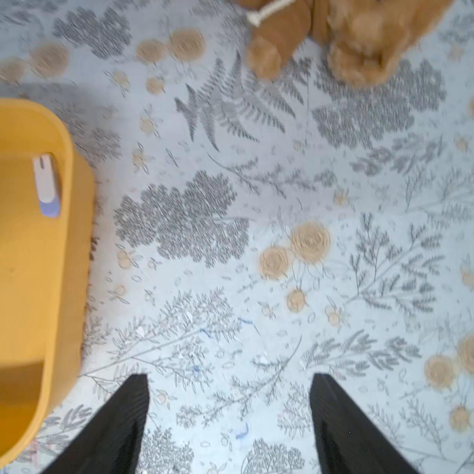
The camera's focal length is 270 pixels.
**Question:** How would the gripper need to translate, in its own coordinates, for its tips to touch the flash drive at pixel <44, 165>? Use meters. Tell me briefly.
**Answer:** You'd move 0.177 metres left, 0.032 metres up and 0.190 metres forward.

